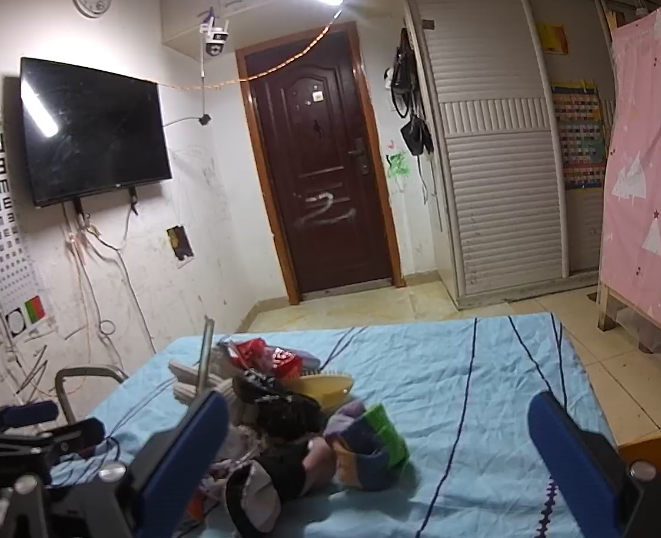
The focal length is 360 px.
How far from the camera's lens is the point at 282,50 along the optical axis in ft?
7.670

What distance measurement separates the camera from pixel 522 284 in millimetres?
2017

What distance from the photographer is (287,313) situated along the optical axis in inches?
105.84

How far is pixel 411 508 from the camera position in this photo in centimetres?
19.2

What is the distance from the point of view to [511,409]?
0.256m

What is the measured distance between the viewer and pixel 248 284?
284.8 centimetres

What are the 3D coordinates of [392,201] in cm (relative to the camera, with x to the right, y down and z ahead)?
(43.8, -49.3, 257.0)

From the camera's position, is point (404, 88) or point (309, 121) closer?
point (404, 88)

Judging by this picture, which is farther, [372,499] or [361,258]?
[361,258]

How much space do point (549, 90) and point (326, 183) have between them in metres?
1.663

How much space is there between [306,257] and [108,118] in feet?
5.971

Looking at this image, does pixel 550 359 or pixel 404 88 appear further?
pixel 404 88

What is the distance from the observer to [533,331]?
35.6 cm

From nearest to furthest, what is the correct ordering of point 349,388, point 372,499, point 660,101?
1. point 372,499
2. point 349,388
3. point 660,101

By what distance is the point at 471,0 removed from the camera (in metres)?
1.574

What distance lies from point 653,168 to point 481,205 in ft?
3.366

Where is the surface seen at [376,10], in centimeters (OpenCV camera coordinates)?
(24.9, -180.8, 205.1)

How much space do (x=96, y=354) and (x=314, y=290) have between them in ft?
6.229

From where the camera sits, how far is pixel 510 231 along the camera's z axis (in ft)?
6.343

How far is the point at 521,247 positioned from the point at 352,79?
1.645 metres

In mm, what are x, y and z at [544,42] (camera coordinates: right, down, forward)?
(1228, -1427, 1609)

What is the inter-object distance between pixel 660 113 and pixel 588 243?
1.212 meters

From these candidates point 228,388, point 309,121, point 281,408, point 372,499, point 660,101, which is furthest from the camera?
point 309,121
